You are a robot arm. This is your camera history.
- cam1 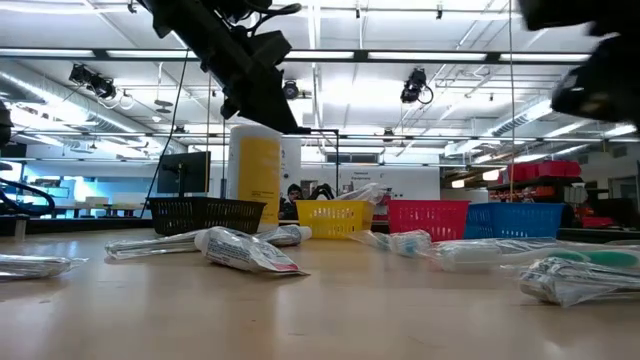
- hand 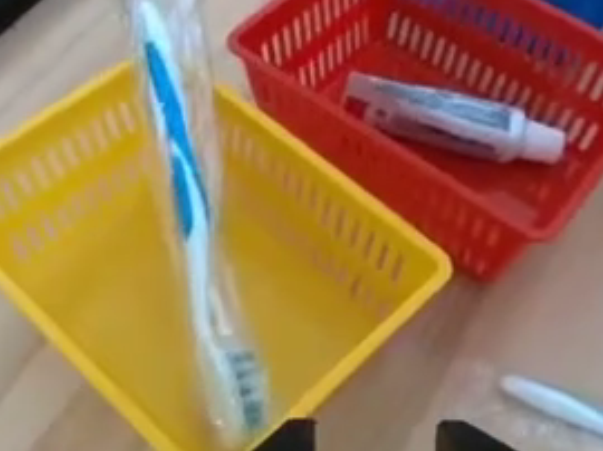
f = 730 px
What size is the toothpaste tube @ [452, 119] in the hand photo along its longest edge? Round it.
0.10 meters
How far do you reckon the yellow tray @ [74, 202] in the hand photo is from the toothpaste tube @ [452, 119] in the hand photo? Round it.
0.16 meters
